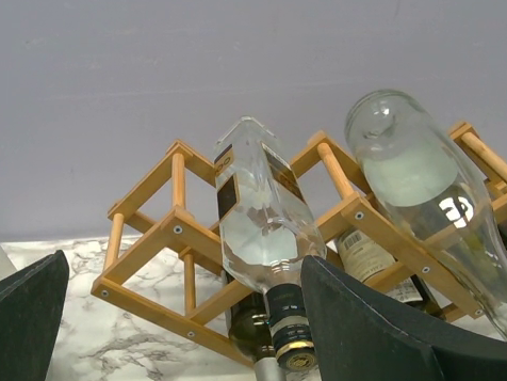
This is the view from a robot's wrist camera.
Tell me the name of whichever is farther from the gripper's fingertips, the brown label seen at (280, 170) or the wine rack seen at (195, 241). brown label
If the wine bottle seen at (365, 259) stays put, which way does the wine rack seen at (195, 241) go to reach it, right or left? right
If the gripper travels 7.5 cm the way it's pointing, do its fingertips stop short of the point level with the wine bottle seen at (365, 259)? yes
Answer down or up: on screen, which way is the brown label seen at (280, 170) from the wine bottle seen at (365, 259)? up
